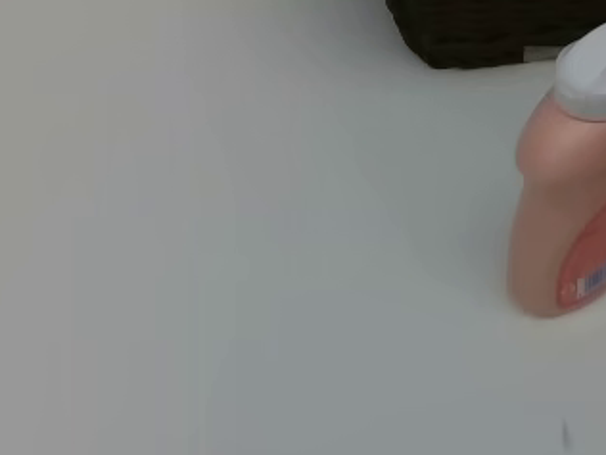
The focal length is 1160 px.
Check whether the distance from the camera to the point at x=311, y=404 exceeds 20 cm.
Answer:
yes
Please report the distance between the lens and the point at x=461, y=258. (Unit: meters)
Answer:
0.497 m
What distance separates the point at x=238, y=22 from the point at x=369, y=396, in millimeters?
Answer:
245 mm
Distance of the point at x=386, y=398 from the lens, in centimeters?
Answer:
45.5 cm
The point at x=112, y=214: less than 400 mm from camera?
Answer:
no
